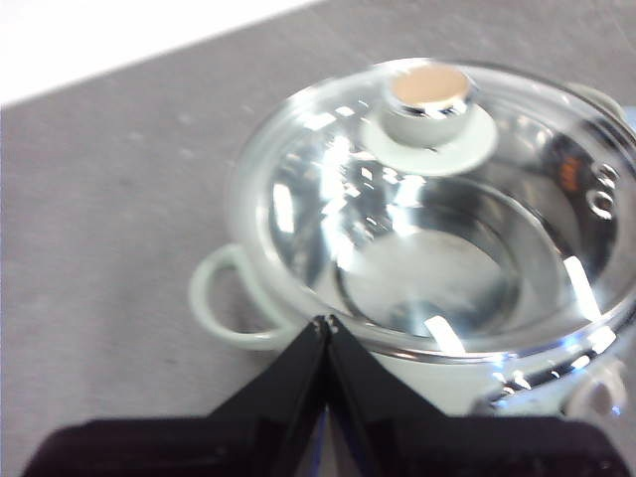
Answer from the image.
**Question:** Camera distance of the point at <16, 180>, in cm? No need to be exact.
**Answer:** 56 centimeters

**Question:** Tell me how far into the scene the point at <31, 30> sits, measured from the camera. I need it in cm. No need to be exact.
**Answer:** 62 centimeters

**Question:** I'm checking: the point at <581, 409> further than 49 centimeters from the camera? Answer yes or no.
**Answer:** no

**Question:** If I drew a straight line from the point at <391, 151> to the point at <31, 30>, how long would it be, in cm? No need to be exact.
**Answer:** 63 centimeters

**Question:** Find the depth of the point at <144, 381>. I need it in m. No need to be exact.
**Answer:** 0.36 meters

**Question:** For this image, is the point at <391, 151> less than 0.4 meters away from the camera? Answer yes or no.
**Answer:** yes

